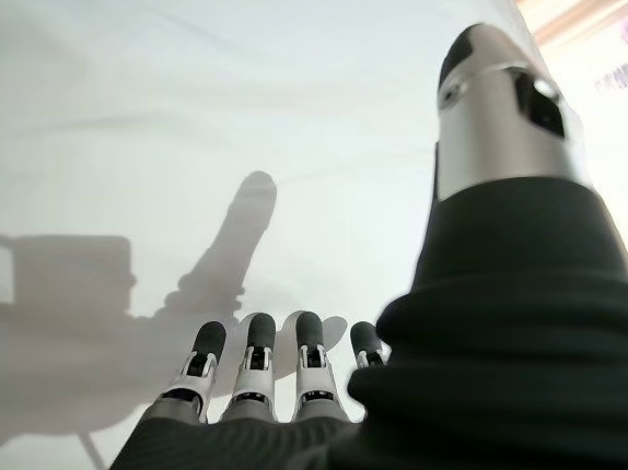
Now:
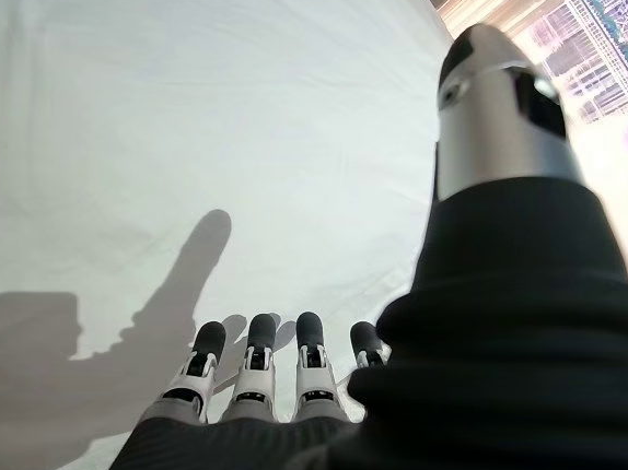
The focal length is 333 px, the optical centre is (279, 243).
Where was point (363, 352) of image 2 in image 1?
on the gripper
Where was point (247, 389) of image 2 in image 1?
on the gripper
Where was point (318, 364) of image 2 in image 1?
on the gripper
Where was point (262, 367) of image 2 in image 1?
on the gripper
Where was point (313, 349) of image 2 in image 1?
on the gripper
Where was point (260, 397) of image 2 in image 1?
on the gripper
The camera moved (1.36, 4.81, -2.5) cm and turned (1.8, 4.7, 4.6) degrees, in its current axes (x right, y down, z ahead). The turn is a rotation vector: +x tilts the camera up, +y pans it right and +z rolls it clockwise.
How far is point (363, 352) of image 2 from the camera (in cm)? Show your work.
Match in image 1: it moves with the camera, so can't triangulate
Depth: about 12.7 cm
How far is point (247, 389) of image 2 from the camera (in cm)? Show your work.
Match in image 1: it moves with the camera, so can't triangulate
Depth: about 10.0 cm
